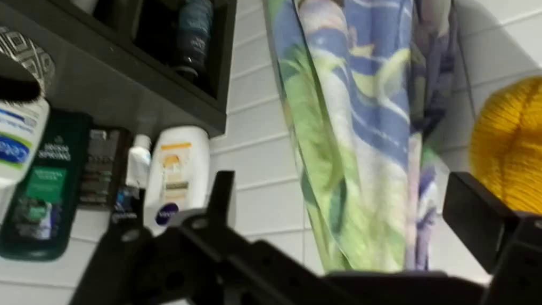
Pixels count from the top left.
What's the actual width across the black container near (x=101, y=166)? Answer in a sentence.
It's about 6.4 cm across.
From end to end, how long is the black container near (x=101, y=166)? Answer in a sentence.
I'd guess 13.7 cm.
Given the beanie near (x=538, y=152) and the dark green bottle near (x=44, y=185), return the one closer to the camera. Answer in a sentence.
The beanie is the nearer one.
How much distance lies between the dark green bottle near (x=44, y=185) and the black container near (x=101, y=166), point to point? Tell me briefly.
Around 9.5 cm.
